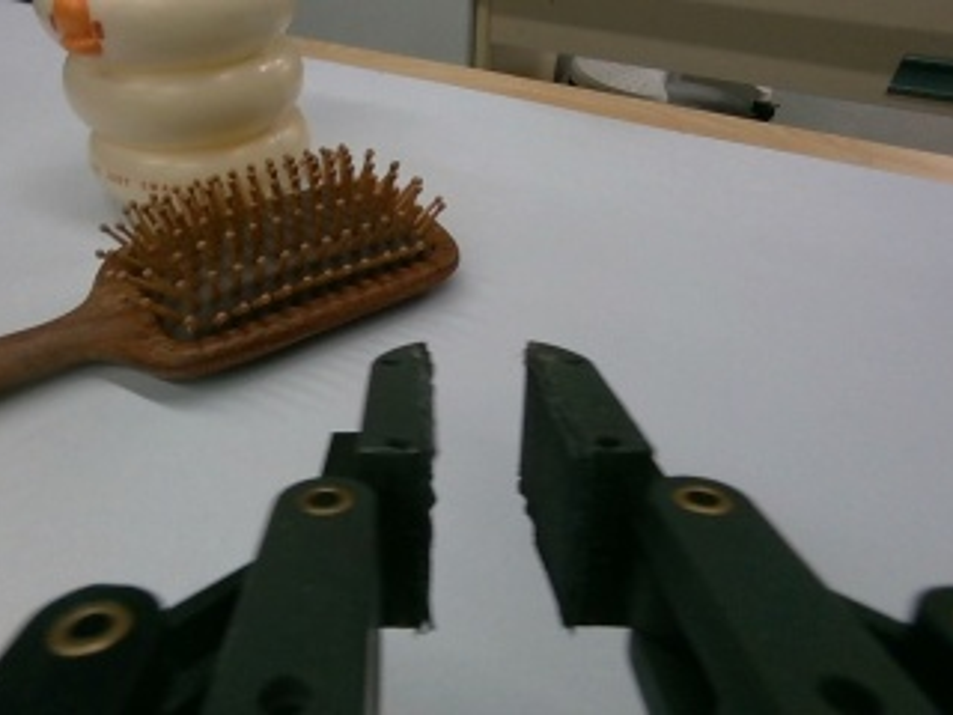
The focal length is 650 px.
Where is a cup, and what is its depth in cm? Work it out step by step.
Pixel: (186, 90)
Opposite edges: (68, 102), (300, 84)
Span in pixels = sqrt((300 - 68)^2 + (102 - 84)^2) = 233 px
Real span: about 9.6 cm
Distance = focal length * real span / span in pixels = 650 * 9.6 / 233 = 26.8 cm
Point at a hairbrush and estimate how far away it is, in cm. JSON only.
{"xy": [239, 281], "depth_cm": 21.5}
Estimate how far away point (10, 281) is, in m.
0.259
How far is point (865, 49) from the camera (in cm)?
113.9
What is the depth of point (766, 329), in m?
0.236
